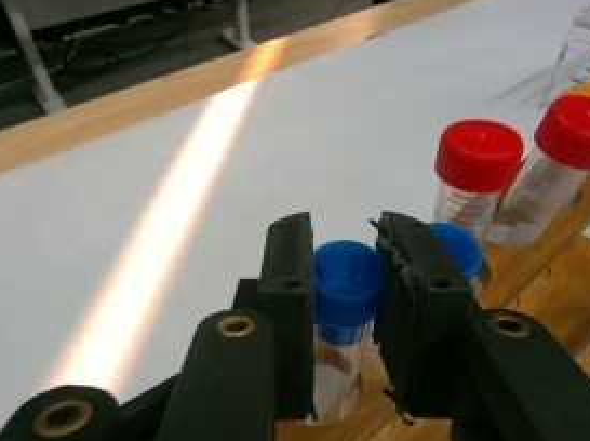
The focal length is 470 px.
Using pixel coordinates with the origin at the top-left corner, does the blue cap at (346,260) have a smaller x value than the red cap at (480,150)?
yes

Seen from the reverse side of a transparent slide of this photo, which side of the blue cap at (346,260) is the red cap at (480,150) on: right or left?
left

